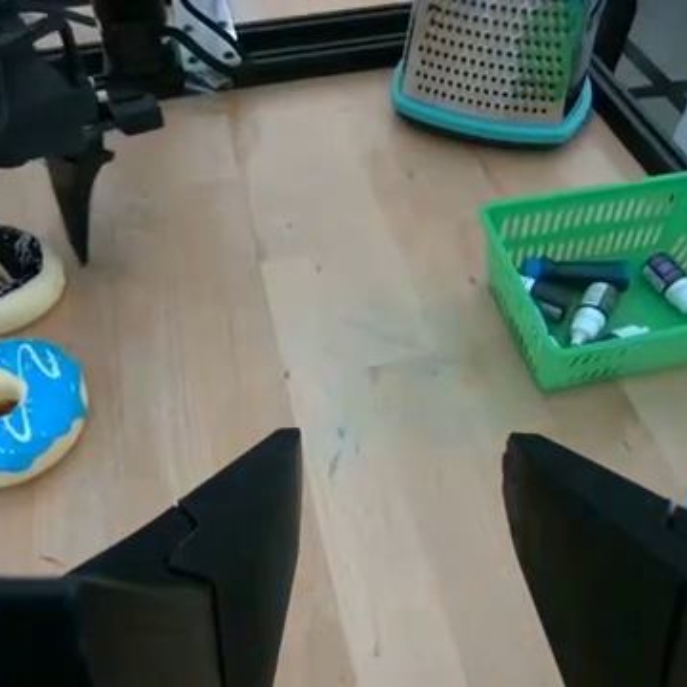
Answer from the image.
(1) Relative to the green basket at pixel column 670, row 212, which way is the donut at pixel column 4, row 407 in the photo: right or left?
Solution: left
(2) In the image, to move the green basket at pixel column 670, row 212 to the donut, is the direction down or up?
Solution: down
